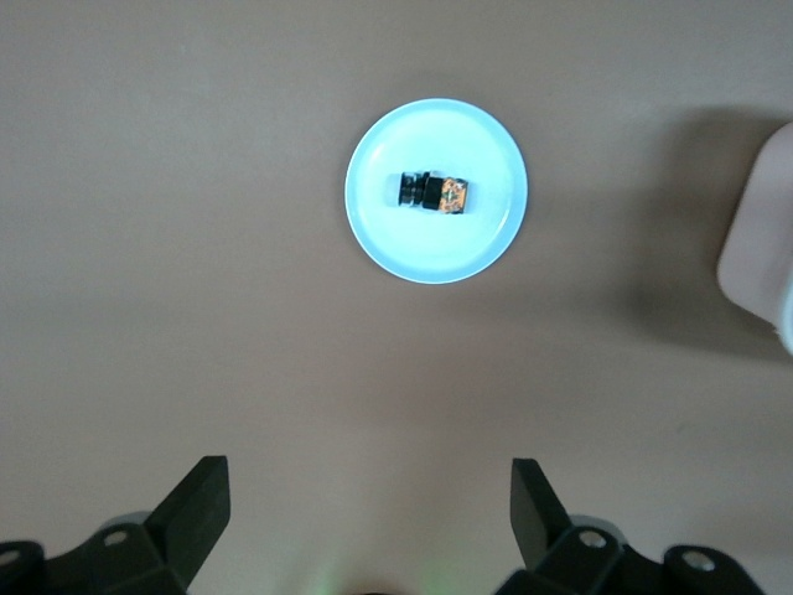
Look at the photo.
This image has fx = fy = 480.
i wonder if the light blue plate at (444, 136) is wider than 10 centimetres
Yep.
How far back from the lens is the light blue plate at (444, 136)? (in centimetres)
The light blue plate at (444, 136) has a depth from the camera of 48.7 centimetres.
